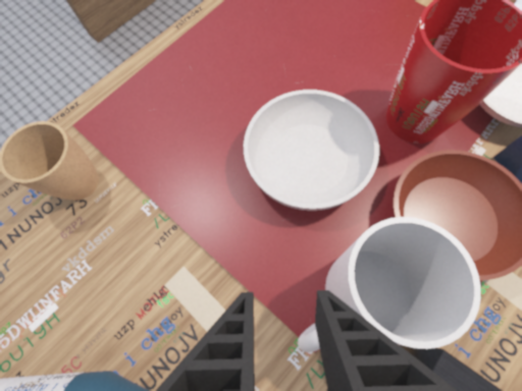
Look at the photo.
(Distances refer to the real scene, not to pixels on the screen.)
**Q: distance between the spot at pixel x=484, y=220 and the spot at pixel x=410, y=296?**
roughly 0.09 meters

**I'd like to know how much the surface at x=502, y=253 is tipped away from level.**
roughly 58 deg

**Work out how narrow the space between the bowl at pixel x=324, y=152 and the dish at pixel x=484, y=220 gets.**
roughly 0.02 meters

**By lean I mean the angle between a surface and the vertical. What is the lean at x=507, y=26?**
roughly 1 deg

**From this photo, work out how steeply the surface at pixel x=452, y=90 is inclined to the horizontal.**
roughly 87 deg

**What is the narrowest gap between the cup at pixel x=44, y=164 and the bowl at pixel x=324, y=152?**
roughly 0.14 meters

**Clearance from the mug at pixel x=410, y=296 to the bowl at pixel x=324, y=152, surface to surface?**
roughly 0.03 meters

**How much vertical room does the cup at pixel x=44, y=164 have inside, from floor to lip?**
roughly 0.06 meters

